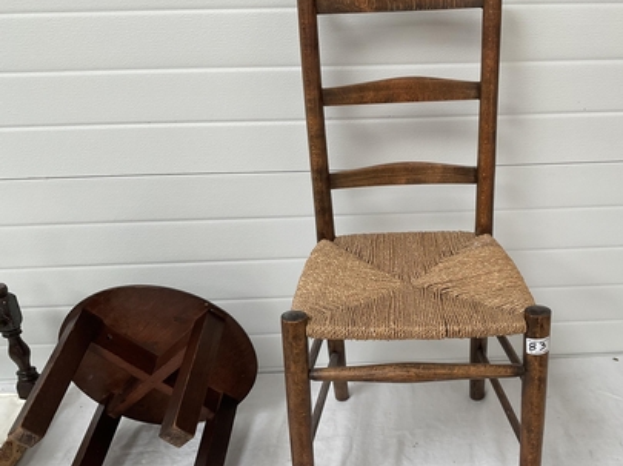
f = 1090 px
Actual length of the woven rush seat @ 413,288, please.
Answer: I make the woven rush seat @ 413,288 about 39 centimetres.
